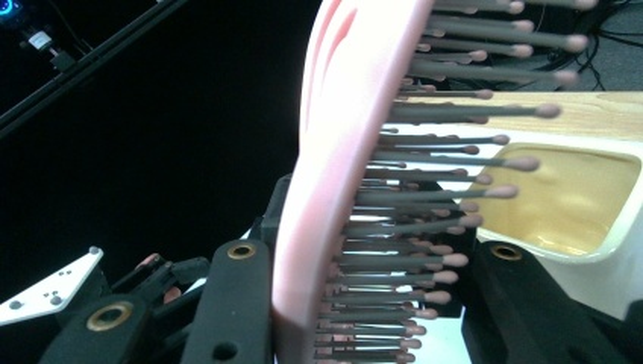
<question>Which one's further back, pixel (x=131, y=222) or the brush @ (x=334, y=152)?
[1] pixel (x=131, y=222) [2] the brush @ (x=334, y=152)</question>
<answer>[1] pixel (x=131, y=222)</answer>
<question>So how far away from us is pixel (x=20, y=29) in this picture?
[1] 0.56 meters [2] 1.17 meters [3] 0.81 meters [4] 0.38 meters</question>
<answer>[3] 0.81 meters</answer>
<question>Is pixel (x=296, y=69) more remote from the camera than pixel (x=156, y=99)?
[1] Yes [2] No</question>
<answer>[1] Yes</answer>
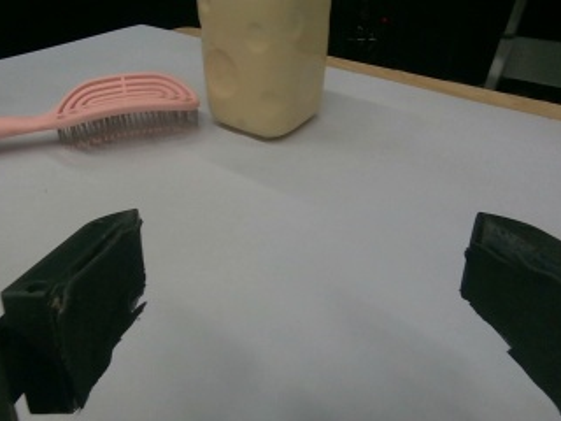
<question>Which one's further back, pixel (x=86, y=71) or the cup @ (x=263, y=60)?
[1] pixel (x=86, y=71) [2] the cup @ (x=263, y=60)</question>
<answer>[1] pixel (x=86, y=71)</answer>
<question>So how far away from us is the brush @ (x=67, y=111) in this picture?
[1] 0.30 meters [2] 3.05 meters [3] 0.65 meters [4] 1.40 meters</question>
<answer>[1] 0.30 meters</answer>
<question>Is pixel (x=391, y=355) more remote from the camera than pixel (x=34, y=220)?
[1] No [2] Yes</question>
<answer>[1] No</answer>
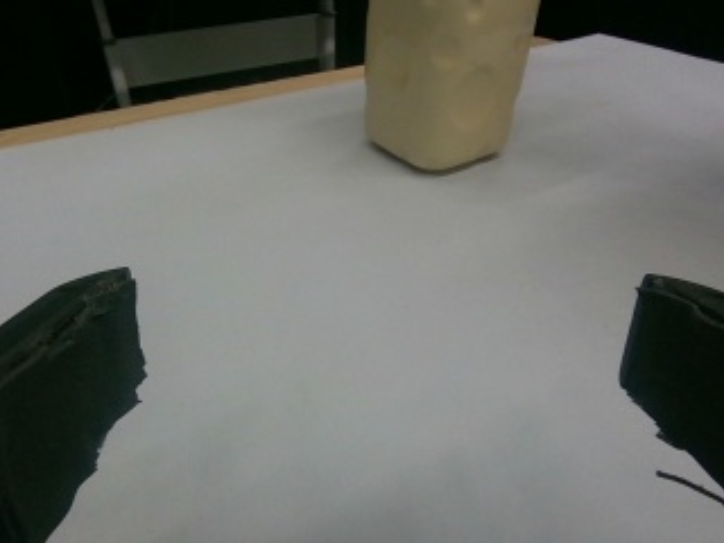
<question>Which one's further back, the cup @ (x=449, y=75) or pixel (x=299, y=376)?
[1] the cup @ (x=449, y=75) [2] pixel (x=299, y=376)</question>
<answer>[1] the cup @ (x=449, y=75)</answer>
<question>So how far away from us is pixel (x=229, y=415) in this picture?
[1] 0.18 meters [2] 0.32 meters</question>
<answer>[1] 0.18 meters</answer>
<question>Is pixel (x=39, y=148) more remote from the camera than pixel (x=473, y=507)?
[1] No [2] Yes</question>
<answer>[2] Yes</answer>
